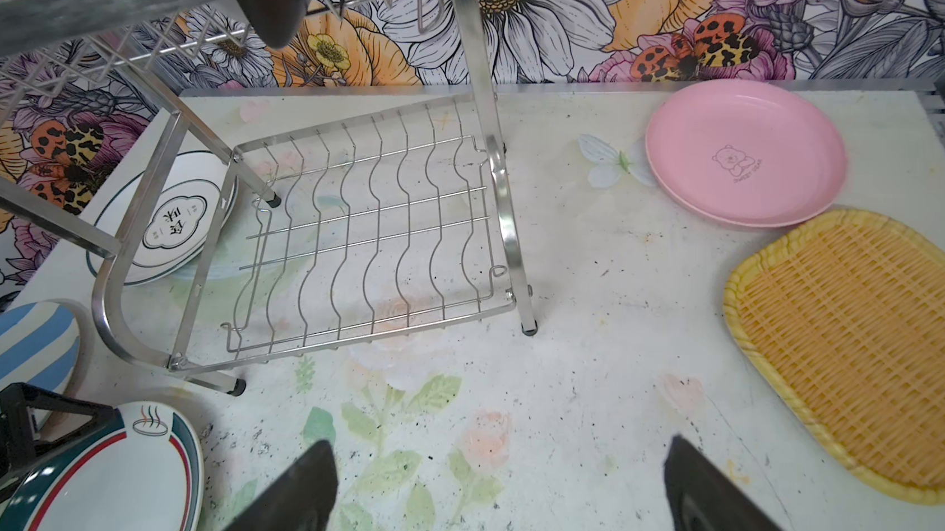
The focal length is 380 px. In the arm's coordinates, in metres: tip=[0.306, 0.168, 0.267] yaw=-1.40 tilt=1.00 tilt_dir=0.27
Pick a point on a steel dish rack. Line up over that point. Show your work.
Steel dish rack: at (370, 223)
Spot straight below the gripper: (542, 471)
Gap right in the image ≈ -0.196 m
Gap up in the image ≈ 0.250 m
Image right, in the arm's axes = (cos(yaw), sin(yaw)) = (cos(-1.40), sin(-1.40)) = (0.170, -0.985)
Image up, in the arm's axes = (-sin(yaw), cos(yaw)) = (0.985, 0.170)
Move = gap right × image right + gap up × image up = -0.196 × (0.170, -0.985) + 0.250 × (0.985, 0.170) = (0.213, 0.236) m
New position = tip + move = (0.306, 0.168) + (0.213, 0.236) = (0.519, 0.404) m
Length of the move = √(0.213² + 0.236²) = 0.318 m
Lined up to begin with (within 0.02 m)? 0.318 ≥ 0.02, so no
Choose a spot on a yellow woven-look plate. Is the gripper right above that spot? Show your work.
Yellow woven-look plate: at (904, 361)
Spot straight below the gripper: (542, 471)
Gap right in the image ≈ 0.298 m
Gap up in the image ≈ 0.070 m
Image right, in the arm's axes = (cos(yaw), sin(yaw)) = (cos(-1.40), sin(-1.40)) = (0.170, -0.985)
Image up, in the arm's axes = (-sin(yaw), cos(yaw)) = (0.985, 0.170)
Move = gap right × image right + gap up × image up = 0.298 × (0.170, -0.985) + 0.070 × (0.985, 0.170) = (0.120, -0.282) m
New position = tip + move = (0.306, 0.168) + (0.120, -0.282) = (0.426, -0.114) m
Length of the move = √(0.120² + (-0.282)²) = 0.306 m
Lined up (within 0.02 m)? 0.306 ≥ 0.02, so no
